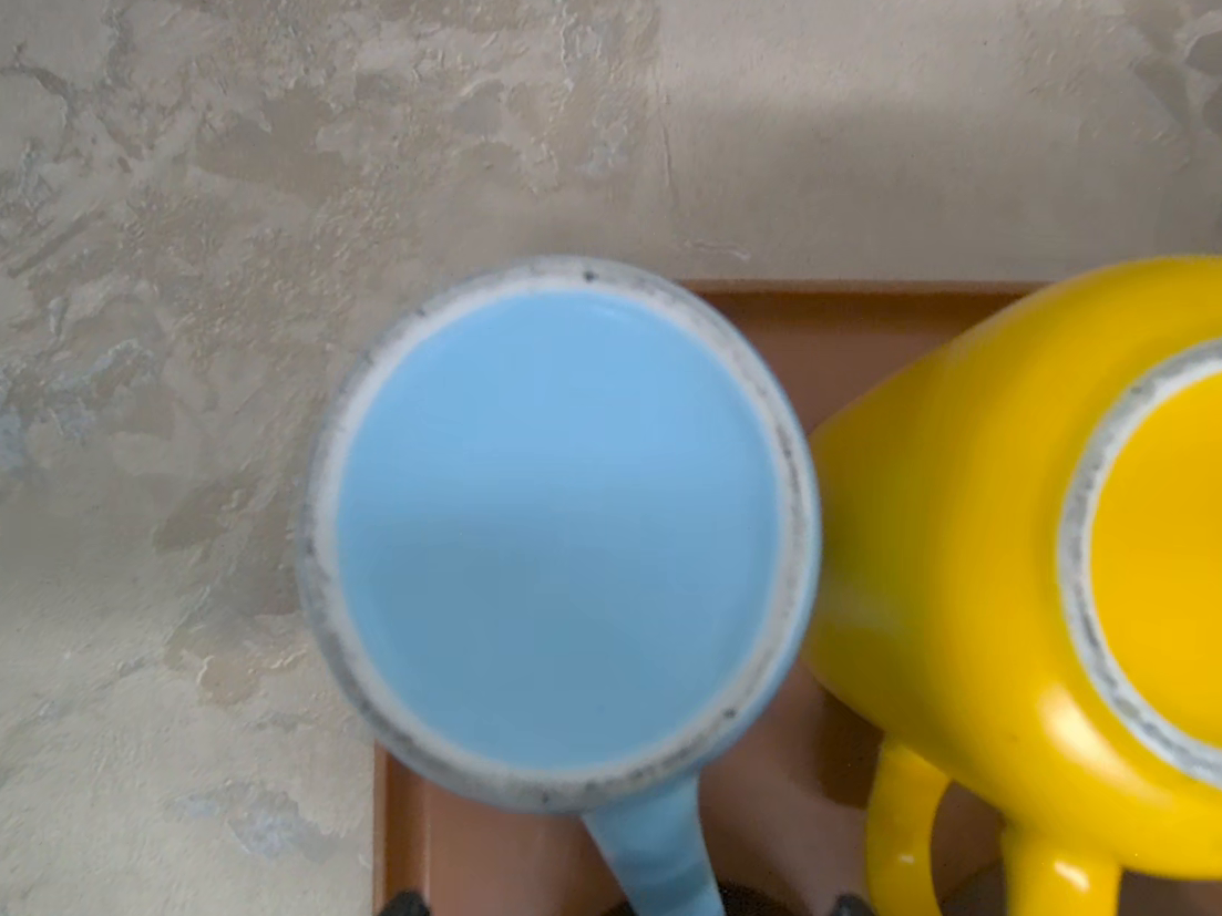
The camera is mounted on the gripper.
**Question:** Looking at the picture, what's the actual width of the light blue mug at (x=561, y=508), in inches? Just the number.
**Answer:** 2.2

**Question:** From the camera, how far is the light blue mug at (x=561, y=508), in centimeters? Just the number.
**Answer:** 8.4

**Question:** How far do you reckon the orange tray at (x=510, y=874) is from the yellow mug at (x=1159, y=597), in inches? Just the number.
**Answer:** 5.9

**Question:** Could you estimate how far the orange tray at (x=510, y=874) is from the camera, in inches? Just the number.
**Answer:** 7.2

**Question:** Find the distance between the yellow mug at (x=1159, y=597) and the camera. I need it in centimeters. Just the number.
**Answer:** 9.0

